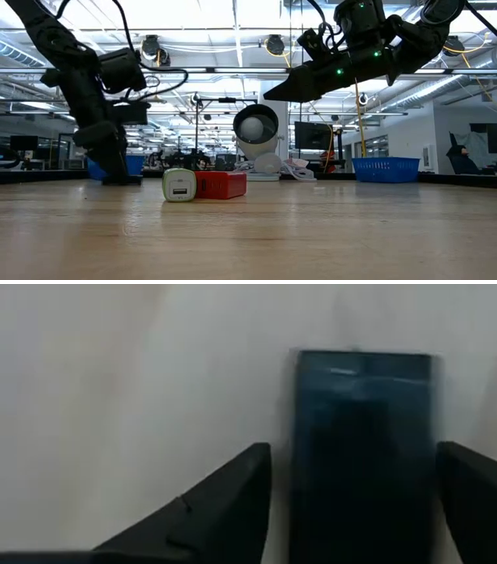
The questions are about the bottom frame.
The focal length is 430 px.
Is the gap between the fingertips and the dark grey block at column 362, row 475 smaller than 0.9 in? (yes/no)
Yes.
